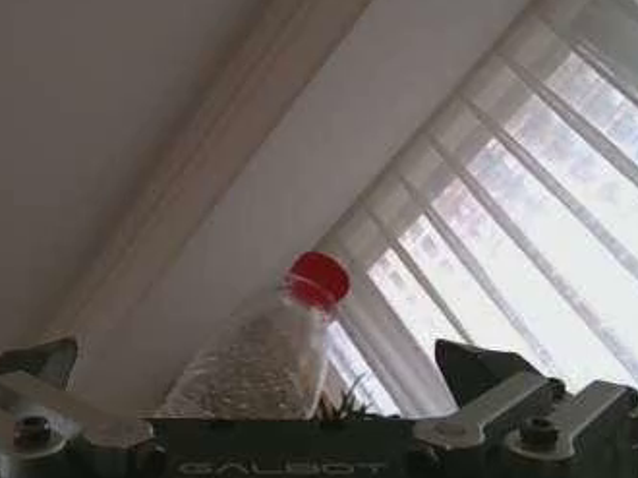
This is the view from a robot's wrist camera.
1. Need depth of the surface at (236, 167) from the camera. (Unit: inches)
85.8 inches
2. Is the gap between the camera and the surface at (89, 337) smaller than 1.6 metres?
no
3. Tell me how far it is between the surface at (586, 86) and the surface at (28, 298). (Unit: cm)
193.7 centimetres
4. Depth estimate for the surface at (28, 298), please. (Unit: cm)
247.2 centimetres
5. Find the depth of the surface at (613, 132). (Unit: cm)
240.8 centimetres
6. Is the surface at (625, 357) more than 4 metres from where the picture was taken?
no
